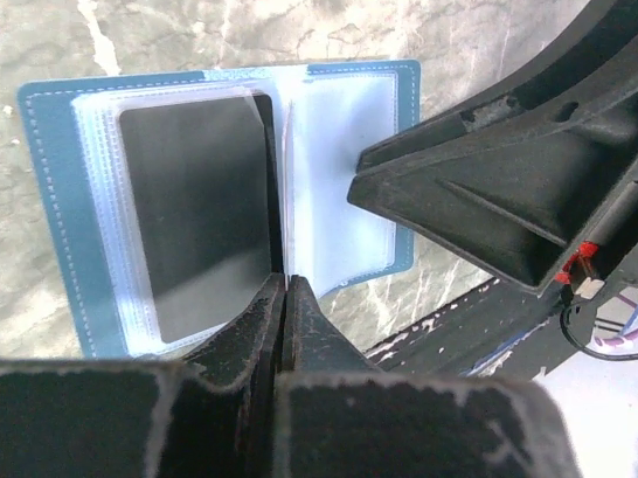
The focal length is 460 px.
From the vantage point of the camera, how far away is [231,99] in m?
0.164

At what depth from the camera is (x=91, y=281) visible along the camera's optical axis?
0.528 feet

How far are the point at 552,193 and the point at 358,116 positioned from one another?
0.279ft

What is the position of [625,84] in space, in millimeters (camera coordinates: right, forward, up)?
(85, 127, 43)

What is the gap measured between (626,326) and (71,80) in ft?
1.648

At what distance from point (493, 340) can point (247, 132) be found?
0.241 metres

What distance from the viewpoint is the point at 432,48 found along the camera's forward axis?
21.4 centimetres

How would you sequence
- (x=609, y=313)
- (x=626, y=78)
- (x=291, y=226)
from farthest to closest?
(x=609, y=313), (x=291, y=226), (x=626, y=78)

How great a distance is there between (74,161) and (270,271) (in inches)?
3.50

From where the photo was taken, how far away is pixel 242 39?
0.165m

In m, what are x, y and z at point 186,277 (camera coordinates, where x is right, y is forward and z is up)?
(-0.052, 0.179, -0.015)

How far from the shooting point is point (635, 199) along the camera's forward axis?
0.150m

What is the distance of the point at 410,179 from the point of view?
6.82 inches

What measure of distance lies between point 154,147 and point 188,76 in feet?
0.093

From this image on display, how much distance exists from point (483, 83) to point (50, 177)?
20.7 cm

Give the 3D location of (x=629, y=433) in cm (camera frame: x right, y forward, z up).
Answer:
(38.0, 56.7, -23.7)

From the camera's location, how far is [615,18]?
15.2cm

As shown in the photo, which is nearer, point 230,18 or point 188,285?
point 230,18

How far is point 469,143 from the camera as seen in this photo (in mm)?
158

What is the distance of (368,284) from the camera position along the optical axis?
0.241 metres

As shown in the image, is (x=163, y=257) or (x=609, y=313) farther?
(x=609, y=313)

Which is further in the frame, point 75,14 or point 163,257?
point 163,257

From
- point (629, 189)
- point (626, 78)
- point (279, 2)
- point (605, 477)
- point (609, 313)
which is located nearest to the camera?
point (626, 78)
